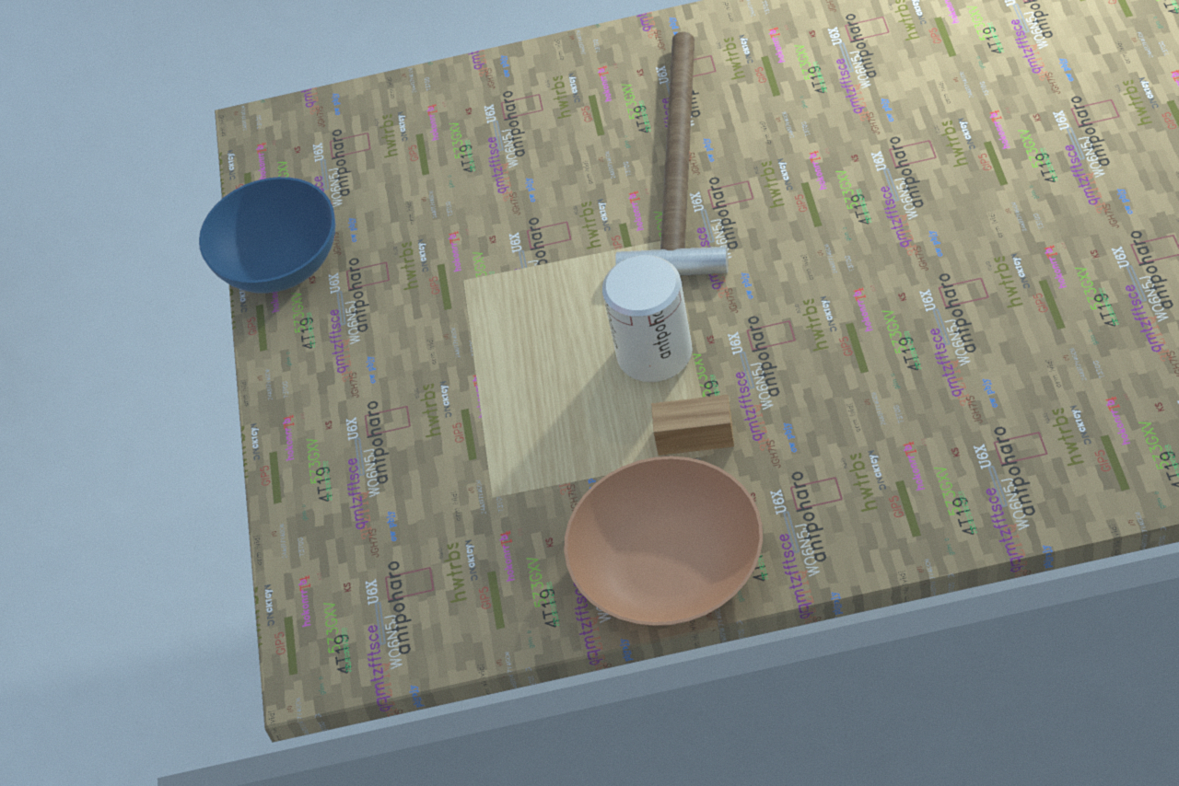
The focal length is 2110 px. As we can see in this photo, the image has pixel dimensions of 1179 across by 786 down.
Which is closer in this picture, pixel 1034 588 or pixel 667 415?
pixel 1034 588

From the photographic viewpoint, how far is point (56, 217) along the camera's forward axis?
3.478m

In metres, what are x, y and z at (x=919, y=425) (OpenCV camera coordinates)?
(0.307, 0.030, 1.963)

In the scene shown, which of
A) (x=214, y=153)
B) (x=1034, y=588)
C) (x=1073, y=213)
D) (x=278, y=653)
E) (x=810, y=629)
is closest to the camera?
(x=1034, y=588)

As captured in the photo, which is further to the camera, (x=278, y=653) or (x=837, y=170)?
(x=837, y=170)

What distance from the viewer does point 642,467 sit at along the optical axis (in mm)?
1933

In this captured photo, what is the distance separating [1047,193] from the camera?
82.98 inches

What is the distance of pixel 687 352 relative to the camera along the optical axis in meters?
2.029

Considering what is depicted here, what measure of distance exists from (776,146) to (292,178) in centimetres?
50.5

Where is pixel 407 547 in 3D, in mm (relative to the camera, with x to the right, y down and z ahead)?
(-169, 144, 1964)

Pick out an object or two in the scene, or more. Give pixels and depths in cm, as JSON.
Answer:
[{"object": "hammer", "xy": [680, 174], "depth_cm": 216.1}, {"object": "block", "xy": [692, 424], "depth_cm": 195.3}]

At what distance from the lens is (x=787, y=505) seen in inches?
76.02

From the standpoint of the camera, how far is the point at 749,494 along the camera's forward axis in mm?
1893

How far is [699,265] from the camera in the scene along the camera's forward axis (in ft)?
6.857

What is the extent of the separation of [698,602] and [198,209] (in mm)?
1800

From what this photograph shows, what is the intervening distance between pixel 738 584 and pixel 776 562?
0.061m

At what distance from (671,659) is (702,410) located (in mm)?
920

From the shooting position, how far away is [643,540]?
75.83 inches
